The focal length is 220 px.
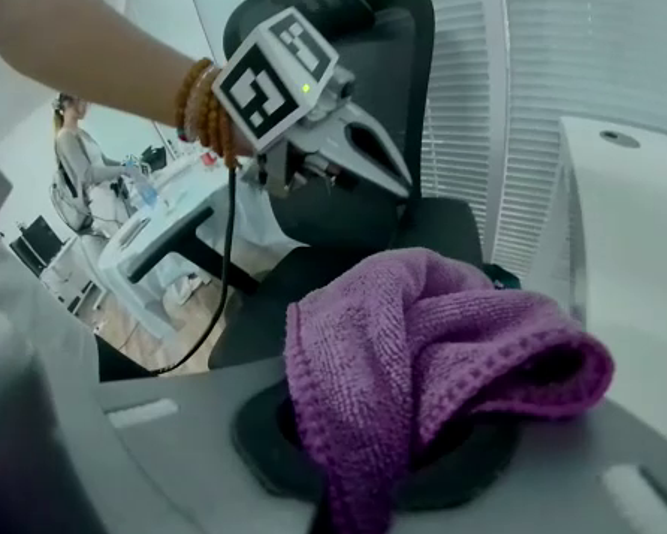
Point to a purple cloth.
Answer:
(420, 349)

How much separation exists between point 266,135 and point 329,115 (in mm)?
66

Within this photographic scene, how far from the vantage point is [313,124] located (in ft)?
0.53

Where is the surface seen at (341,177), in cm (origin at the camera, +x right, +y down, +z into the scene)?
(0.5, -7.9, 19.1)

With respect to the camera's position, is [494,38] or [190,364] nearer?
[494,38]

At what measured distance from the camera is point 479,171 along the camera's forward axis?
17.57 inches

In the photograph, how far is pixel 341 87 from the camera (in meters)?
0.15

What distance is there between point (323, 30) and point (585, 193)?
0.49 meters

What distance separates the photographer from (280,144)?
0.516 ft

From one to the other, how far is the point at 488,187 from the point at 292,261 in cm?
58.8

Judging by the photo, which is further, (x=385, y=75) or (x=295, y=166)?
(x=385, y=75)

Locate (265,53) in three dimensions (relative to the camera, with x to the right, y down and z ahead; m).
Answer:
(-0.047, -0.120, 0.098)

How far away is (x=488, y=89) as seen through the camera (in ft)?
0.96

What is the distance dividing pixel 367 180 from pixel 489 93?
15.18 inches

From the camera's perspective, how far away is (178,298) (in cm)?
161.7

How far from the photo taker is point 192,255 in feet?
1.76

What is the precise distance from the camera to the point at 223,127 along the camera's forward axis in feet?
0.54

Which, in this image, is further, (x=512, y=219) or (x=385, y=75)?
(x=512, y=219)
